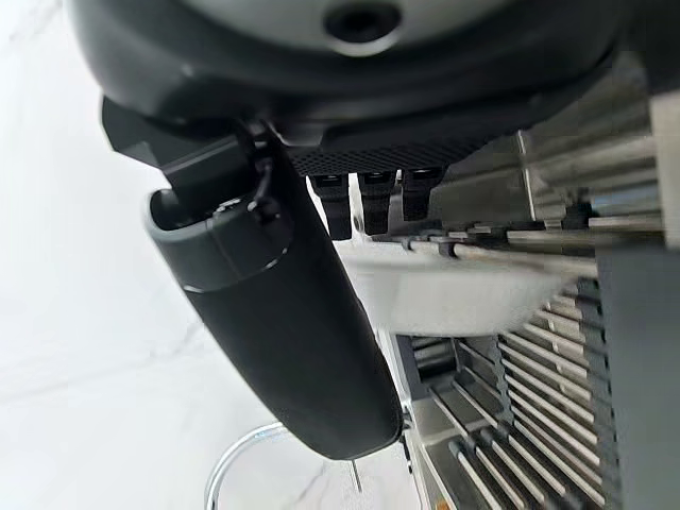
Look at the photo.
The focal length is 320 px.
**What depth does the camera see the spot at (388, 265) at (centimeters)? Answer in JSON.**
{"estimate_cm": 12.1}

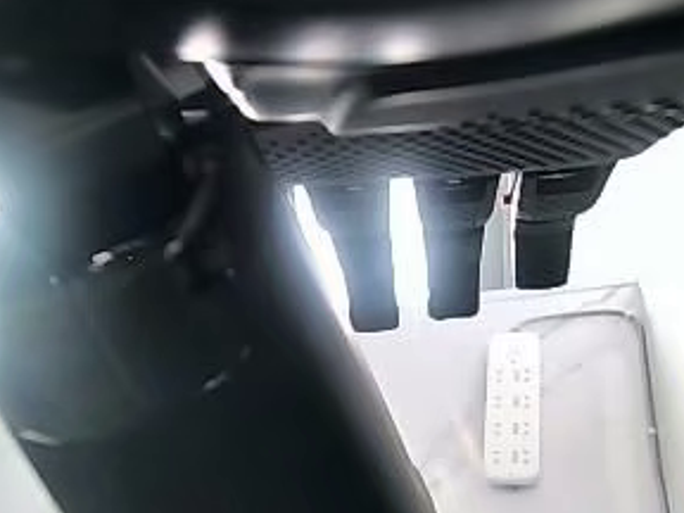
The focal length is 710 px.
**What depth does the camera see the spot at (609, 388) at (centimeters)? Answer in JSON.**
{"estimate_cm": 79.5}

